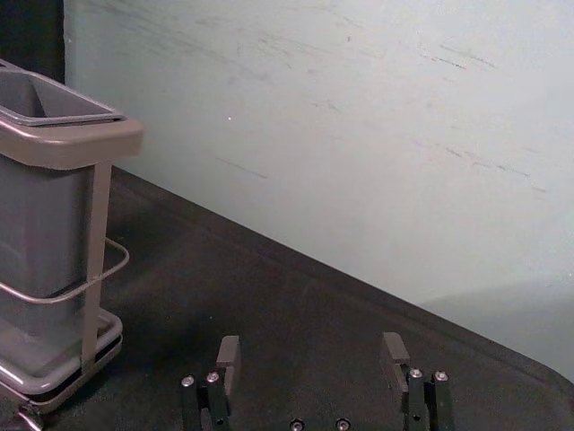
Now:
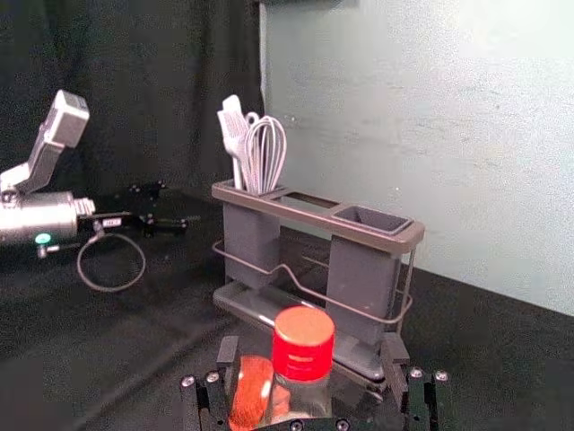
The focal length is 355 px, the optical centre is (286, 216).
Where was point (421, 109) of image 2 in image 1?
[267, 20]
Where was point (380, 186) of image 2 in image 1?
[210, 112]
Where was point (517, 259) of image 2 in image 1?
[340, 216]
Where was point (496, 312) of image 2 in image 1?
[292, 279]
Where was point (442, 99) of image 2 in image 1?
[292, 13]
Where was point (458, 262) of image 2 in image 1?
[284, 214]
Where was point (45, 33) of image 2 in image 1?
out of view
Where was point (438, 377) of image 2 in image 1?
on the gripper
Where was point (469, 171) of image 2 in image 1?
[309, 110]
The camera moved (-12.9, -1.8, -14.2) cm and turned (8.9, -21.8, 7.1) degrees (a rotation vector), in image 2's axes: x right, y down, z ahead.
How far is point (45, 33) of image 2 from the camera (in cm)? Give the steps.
Same point in image 1: out of view, so can't triangulate
Estimated depth ≈ 68.8 cm
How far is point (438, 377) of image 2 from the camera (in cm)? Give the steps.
Same point in image 1: it moves with the camera, so can't triangulate
Estimated depth ≈ 13.2 cm
